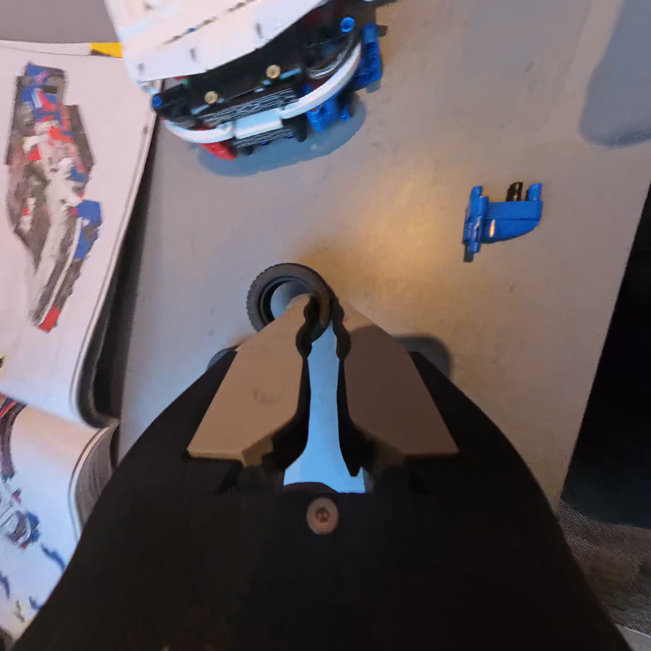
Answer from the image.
depth check: the surface at (65, 317) vs the surface at (374, 235), which is farther Answer: The surface at (65, 317) is the farther one.
Quick check: how far is the surface at (359, 440) from the surface at (253, 39)? Answer: Somewhere around 15.4 centimeters.
How far back from the lens is the surface at (278, 232)? Answer: Around 16.4 centimeters.
Range to the surface at (253, 39)? Answer: About 10.9 centimeters.
The surface at (44, 338) vs the surface at (371, 327), which is nearer the lens? Answer: It looks like the surface at (371, 327) is nearer.
what is distance of the surface at (359, 440) to the camera Answer: Roughly 6.9 centimeters.
